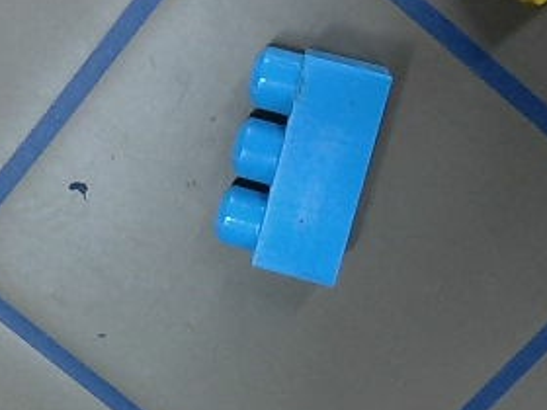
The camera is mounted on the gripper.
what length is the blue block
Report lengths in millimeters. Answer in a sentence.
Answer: It's 96 mm long.
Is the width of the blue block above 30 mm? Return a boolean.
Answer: true
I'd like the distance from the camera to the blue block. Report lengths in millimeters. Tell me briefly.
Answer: Somewhere near 382 mm.
